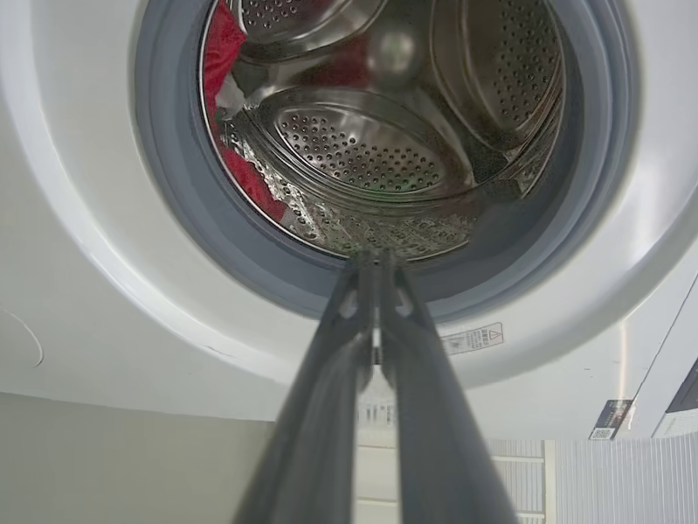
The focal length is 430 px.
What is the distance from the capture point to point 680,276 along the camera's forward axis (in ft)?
1.012

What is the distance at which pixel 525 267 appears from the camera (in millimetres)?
340

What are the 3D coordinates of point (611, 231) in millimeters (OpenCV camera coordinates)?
(200, -23, 313)

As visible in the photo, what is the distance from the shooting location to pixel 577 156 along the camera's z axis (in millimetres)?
284

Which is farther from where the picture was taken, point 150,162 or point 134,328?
point 134,328

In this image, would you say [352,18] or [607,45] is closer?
[607,45]

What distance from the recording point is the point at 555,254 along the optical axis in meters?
0.331

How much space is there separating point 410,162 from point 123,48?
51.2 centimetres

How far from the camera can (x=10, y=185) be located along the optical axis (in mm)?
348

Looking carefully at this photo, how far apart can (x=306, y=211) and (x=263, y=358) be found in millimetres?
329

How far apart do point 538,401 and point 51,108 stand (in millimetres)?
476

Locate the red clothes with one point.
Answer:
[224, 38]

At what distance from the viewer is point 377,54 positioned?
0.625 m

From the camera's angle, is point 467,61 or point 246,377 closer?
point 246,377

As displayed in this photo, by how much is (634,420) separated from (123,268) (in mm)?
505

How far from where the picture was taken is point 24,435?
0.618m

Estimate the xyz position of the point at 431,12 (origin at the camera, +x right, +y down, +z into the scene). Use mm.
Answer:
(114, -347, 573)

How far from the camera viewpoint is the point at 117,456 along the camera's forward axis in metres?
0.811
